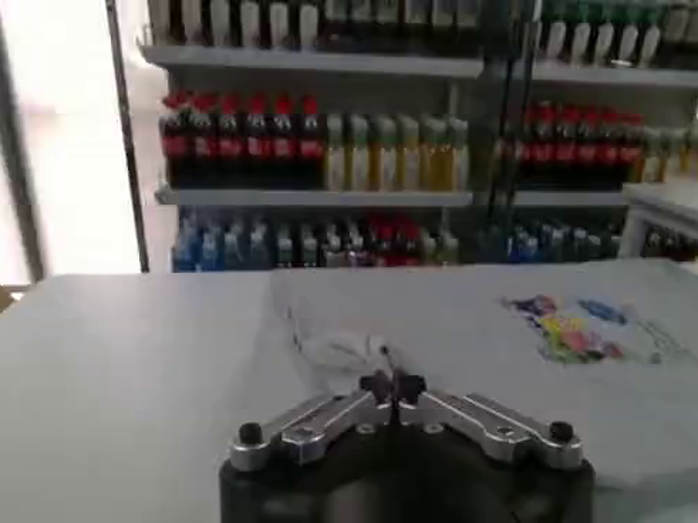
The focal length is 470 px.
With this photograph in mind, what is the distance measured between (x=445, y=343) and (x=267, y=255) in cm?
100.2

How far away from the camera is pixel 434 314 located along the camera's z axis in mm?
496

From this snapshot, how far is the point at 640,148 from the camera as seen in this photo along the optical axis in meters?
1.418

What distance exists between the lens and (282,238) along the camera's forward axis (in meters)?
1.410

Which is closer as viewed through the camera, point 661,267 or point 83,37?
point 661,267

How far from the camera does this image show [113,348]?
0.416 meters

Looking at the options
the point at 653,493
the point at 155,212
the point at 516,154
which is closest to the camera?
the point at 653,493

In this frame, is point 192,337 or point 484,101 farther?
point 484,101

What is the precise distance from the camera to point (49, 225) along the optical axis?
1.901 m

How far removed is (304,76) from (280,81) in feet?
0.263

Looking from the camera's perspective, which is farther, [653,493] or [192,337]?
[192,337]

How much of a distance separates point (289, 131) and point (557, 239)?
34.73 inches

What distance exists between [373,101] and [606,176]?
79.1 cm

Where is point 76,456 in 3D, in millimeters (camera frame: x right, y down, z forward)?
(-172, 124, 298)

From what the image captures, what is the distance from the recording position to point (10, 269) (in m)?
1.965

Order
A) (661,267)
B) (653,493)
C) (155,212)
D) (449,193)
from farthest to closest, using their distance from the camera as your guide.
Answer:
(155,212), (449,193), (661,267), (653,493)

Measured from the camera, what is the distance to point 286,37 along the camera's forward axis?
4.044 feet

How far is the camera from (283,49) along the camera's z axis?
123.7cm

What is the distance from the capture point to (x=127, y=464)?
11.51 inches

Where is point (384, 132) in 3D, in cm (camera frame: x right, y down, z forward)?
(10.0, -36.0, 131.7)

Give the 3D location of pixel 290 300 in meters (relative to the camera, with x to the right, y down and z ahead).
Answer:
(-0.063, 0.043, 0.515)

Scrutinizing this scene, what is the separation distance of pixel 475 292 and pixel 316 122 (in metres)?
0.881

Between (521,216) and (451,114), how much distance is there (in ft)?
1.436
